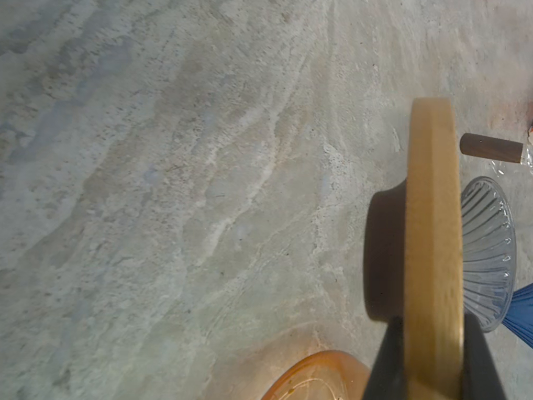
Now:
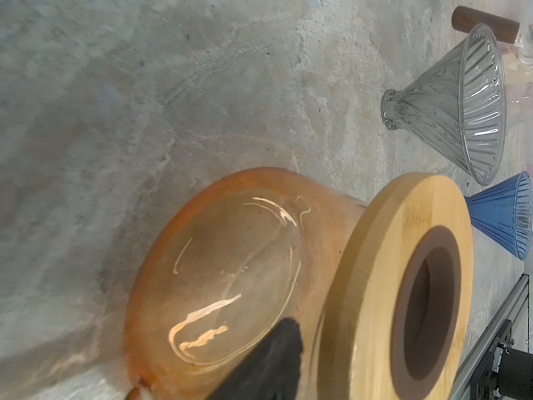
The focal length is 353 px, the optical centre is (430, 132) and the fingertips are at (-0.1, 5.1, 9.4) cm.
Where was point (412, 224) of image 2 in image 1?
out of view
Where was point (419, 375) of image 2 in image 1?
out of view
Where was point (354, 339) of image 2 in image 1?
out of view
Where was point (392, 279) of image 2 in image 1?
out of view
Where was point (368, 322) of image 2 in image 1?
out of view
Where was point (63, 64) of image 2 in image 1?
[135, 338]
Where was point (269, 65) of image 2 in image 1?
[289, 262]
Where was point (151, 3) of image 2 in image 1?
[195, 262]
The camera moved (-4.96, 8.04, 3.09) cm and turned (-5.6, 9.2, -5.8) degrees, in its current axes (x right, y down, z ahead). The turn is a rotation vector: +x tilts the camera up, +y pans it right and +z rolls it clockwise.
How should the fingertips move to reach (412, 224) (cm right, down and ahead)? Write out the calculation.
Same point in image 1: out of view, so can't triangulate
Depth ≈ 12.3 cm
Right of the camera ≈ -0.6 cm
Down from the camera ≈ 3.0 cm
Offset = (right, down, depth) − fingertips = (-0.6, 3.0, 12.3) − (-0.1, 5.1, 9.4) = (-0.5, -2.1, 2.9) cm
Between the fingers? no
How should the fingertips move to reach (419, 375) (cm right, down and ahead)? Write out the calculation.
Same point in image 1: out of view, so can't triangulate
Depth ≈ 13.4 cm
Right of the camera ≈ -0.4 cm
Down from the camera ≈ 8.6 cm
Offset = (right, down, depth) − fingertips = (-0.4, 8.6, 13.4) − (-0.1, 5.1, 9.4) = (-0.3, 3.5, 4.0) cm
Between the fingers? no
